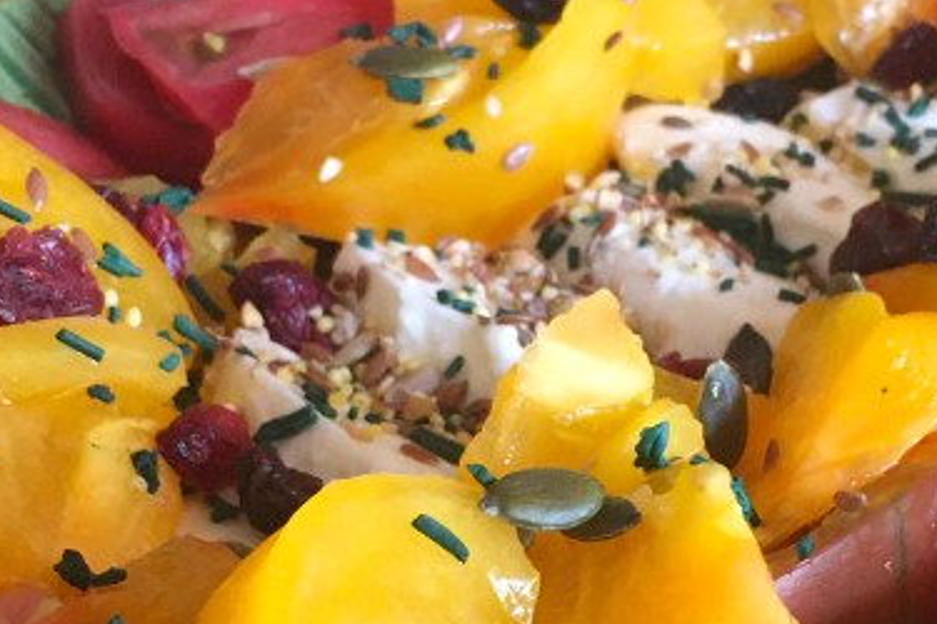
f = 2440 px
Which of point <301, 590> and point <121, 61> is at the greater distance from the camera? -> point <121, 61>
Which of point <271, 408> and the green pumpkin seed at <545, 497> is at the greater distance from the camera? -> point <271, 408>
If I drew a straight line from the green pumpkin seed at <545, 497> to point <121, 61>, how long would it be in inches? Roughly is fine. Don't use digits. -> six inches
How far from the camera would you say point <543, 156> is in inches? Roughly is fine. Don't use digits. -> fourteen inches
